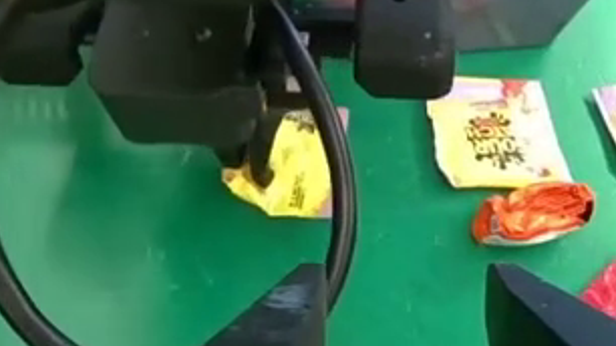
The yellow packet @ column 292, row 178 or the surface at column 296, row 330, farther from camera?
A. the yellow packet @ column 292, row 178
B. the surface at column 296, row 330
A.
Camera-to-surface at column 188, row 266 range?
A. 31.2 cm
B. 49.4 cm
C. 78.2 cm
A.
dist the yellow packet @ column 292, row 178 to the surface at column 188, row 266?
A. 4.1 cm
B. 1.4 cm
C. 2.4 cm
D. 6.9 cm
D.
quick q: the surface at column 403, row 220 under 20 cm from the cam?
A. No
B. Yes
A.
